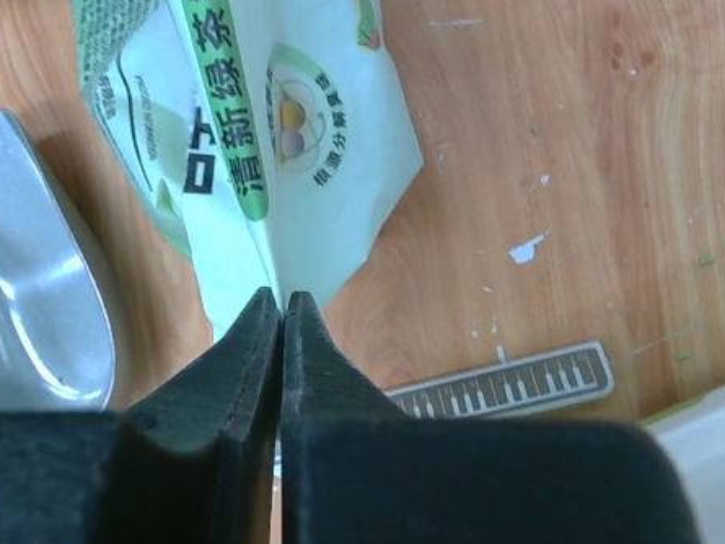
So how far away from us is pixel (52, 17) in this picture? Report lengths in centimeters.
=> In this image, the depth of pixel (52, 17) is roughly 27 centimeters.
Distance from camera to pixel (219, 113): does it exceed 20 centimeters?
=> No.
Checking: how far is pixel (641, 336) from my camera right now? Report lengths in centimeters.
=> Looking through the camera, pixel (641, 336) is about 25 centimeters away.
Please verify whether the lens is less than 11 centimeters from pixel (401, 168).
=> No.
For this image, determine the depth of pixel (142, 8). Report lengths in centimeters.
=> Looking through the camera, pixel (142, 8) is about 16 centimeters away.
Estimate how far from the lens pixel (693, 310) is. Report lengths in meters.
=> Pixel (693, 310) has a depth from the camera of 0.25 meters.
